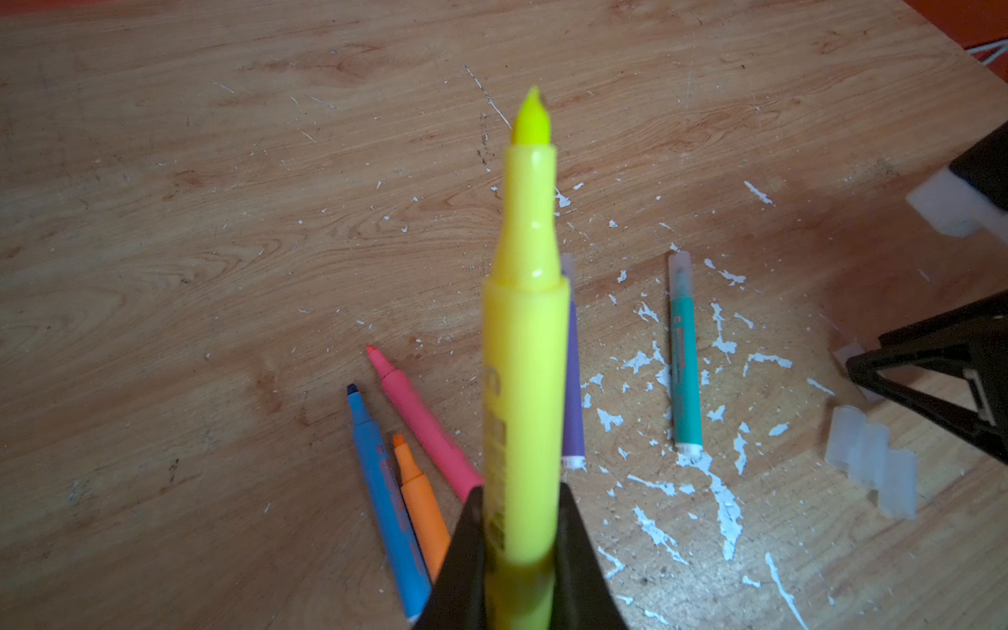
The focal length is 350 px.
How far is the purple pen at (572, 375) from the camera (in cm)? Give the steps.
True size ≈ 13.6 cm
Endpoints: (572, 256), (573, 469)
Apparent size = √((573 − 572)² + (469 − 256)²) = 213 px
Depth = focal length × true size ÷ apparent size = 350 × 13.6 ÷ 213 = 22.3 cm
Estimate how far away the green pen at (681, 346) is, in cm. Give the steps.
True size ≈ 13.4 cm
Endpoints: (676, 253), (689, 456)
Apparent size = √((689 − 676)² + (456 − 253)²) = 203 px
Depth = focal length × true size ÷ apparent size = 350 × 13.4 ÷ 203 = 23.1 cm
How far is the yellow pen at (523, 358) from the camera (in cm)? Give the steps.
True size ≈ 1.4 cm
Endpoints: (483, 357), (565, 361)
Apparent size = √((565 − 483)² + (361 − 357)²) = 82 px
Depth = focal length × true size ÷ apparent size = 350 × 1.4 ÷ 82 = 6.0 cm
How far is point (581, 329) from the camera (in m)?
0.25
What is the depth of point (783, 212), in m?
0.30
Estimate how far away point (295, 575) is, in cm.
18.7
